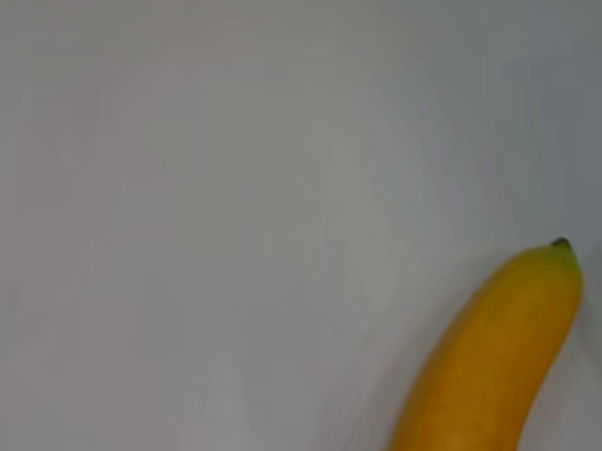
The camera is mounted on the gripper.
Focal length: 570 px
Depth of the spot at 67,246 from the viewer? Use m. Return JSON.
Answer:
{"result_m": 0.270}
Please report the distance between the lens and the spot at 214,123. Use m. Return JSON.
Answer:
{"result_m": 0.329}
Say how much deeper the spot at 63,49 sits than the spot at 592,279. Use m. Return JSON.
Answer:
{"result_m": 0.086}
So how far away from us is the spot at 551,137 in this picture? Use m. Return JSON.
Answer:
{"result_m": 0.333}
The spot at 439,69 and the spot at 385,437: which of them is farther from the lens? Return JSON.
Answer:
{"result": "spot at 439,69"}
